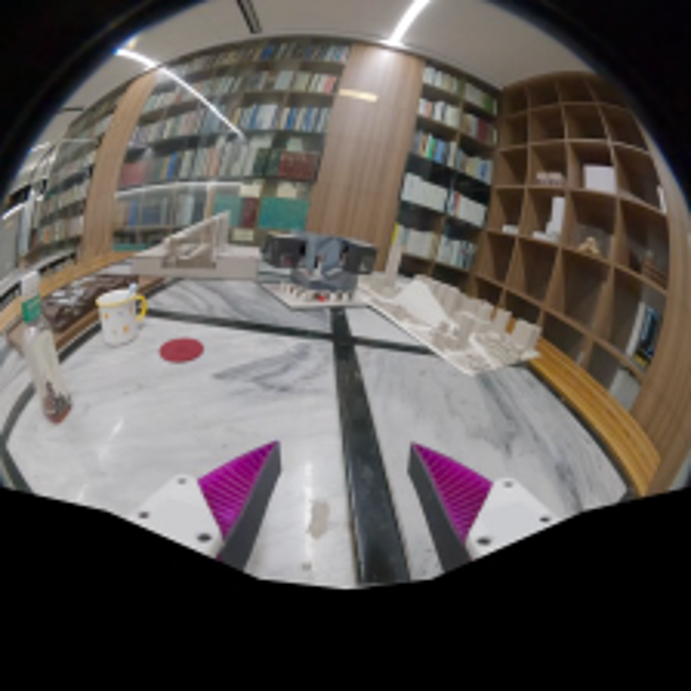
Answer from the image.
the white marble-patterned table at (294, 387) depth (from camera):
0.418 metres
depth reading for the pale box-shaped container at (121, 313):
0.368 metres
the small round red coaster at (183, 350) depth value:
0.435 metres
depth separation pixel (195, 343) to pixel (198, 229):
0.400 metres
